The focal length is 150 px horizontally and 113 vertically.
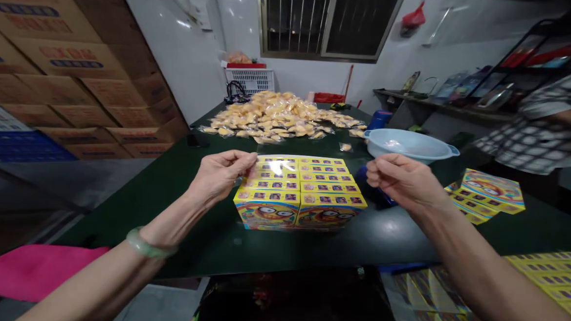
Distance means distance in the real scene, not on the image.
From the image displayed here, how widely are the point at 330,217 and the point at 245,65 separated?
1.67 m

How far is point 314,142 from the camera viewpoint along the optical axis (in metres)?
0.78

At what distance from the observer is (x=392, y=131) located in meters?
0.73

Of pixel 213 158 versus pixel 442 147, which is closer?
pixel 213 158

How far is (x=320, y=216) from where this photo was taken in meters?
0.27

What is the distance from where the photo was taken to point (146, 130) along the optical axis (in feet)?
4.78

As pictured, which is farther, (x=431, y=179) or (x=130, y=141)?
(x=130, y=141)

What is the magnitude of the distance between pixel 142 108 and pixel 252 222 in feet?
5.43

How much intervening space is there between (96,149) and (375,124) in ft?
8.42

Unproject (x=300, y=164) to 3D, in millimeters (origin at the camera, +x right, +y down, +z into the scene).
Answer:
(32, 12, 325)

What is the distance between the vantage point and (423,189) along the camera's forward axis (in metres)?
0.18

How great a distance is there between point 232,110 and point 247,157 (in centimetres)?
86.0

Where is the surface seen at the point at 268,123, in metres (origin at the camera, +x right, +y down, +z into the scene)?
(-0.093, -0.268, 0.859)

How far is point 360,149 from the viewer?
0.88 m

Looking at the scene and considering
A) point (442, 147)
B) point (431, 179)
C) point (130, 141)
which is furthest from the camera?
point (130, 141)

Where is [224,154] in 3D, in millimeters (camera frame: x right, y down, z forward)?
(-90, -11, 231)

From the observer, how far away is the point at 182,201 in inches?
7.69

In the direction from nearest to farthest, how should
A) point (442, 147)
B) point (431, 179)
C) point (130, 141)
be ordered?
point (431, 179) < point (442, 147) < point (130, 141)

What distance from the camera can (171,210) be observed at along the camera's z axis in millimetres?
192

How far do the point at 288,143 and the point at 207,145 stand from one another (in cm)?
36.3

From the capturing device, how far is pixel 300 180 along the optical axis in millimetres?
280

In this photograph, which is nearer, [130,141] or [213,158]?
[213,158]

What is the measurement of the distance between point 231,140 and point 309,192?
0.60 m
